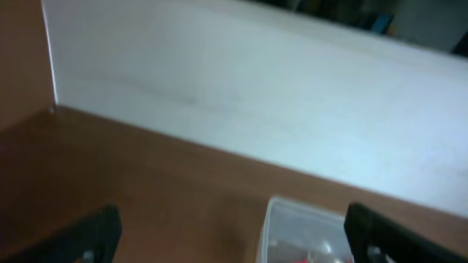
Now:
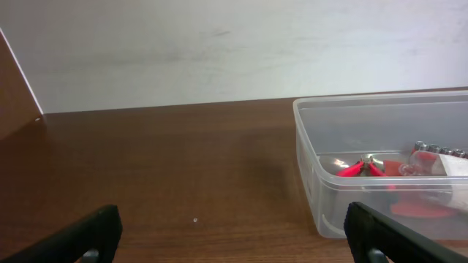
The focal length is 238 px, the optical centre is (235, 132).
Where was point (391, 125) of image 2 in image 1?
[338, 239]
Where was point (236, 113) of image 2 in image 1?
[225, 167]
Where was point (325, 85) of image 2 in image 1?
[308, 164]
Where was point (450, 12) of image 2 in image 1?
[421, 148]
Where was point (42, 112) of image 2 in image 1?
[57, 102]
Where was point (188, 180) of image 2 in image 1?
[167, 230]
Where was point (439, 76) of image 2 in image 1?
[399, 189]
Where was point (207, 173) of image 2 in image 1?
[184, 228]
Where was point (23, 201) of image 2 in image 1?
[26, 206]
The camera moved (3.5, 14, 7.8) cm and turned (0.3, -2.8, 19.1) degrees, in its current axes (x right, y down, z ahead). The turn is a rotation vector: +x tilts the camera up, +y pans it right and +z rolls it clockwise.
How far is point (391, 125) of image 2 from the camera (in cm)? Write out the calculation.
Match in image 1: (338, 239)
Lens distortion: small
Corrected for the turn = (338, 239) rotated by (-0.3, 2.8, -19.1) degrees = (383, 201)
Disparity in y = 201 - 125 = 76 px
Pixels from centre = 201 - 132 = 69 px
Depth = (focal length * move down - pixels from centre * move ahead) / disparity = (238 * 14 - 69 * 7.8) / 76 = (3332 - 538.2) / 76 = 2793.8 / 76 = 36.8 cm
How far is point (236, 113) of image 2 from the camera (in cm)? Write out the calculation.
Match in image 1: (225, 167)
Lens distortion: small
Corrected for the turn = (225, 167) rotated by (-0.3, 2.8, -19.1) degrees = (249, 168)
Disparity in y = 168 - 113 = 55 px
Pixels from centre = 168 - 132 = 36 px
Depth = (focal length * move down - pixels from centre * move ahead) / disparity = (238 * 14 - 36 * 7.8) / 55 = (3332 - 280.8) / 55 = 3051.2 / 55 = 55.5 cm
